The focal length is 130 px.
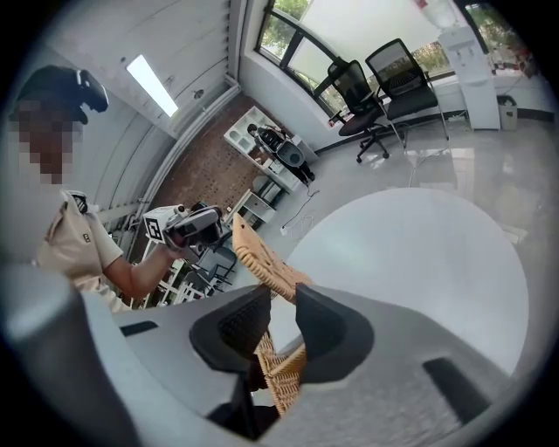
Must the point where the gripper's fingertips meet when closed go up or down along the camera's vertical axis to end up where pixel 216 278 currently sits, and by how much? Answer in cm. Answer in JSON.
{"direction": "down", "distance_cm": 130.1}

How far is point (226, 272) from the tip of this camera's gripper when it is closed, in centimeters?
314.5

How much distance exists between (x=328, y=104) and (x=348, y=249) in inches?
114.84

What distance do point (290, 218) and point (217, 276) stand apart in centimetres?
197.1

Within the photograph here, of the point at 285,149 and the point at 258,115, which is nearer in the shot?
the point at 285,149

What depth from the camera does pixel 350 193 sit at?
135.1cm

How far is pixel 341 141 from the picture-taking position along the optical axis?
2.252m

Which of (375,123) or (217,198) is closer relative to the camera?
(375,123)

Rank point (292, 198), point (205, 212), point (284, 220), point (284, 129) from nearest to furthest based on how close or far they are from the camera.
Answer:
1. point (205, 212)
2. point (284, 220)
3. point (292, 198)
4. point (284, 129)

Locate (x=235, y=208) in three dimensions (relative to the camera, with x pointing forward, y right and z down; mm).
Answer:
(2645, -964, -235)

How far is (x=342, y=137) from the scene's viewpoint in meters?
2.127

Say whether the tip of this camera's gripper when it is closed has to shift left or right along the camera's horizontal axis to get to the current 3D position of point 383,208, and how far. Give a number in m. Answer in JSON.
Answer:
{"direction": "right", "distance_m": 0.231}

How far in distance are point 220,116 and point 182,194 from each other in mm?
2052

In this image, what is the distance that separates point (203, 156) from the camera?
8.601 feet

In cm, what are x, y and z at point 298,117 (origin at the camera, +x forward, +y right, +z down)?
(239.0, 35.0, -217.8)

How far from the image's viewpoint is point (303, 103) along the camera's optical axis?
1.976 m

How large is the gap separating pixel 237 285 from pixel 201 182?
239.4 centimetres

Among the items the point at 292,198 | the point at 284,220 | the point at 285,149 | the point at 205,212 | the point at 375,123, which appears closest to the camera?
the point at 205,212

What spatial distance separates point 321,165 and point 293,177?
621 millimetres

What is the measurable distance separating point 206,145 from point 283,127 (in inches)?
75.57

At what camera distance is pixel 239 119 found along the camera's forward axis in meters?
2.419

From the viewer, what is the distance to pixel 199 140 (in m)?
2.497

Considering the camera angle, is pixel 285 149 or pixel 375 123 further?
pixel 285 149

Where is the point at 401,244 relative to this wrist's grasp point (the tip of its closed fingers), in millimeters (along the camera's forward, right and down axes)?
(75, 215, -9)

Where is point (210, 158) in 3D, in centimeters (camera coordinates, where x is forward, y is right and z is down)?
(268.7, -164.4, -141.9)

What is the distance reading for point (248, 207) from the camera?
287.5 cm

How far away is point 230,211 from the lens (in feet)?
9.984
